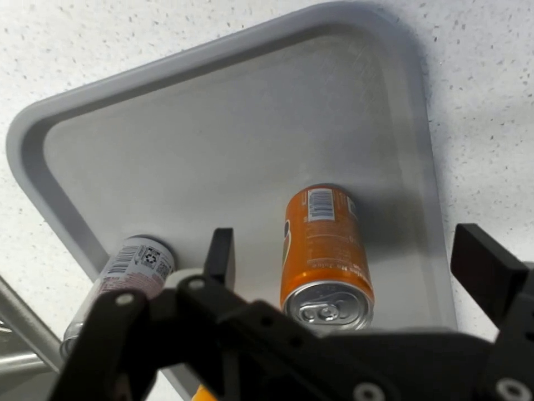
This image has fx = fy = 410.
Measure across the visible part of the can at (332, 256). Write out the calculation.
Real size ~ 5.2 cm
Edges: (283, 261), (365, 254)
Apparent size = sqrt((365 - 283)**2 + (261 - 254)**2) = 82 px
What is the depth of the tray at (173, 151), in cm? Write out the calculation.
Real size ~ 30.6 cm
Edges: (42, 214), (432, 159)
Apparent size = sqrt((432 - 42)**2 + (214 - 159)**2) = 394 px
Distance from the camera = focal length * real size / apparent size = 410 * 30.6 / 394 = 31.8 cm
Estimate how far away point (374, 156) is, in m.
0.301
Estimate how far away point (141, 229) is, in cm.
35.6
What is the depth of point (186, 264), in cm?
37.4
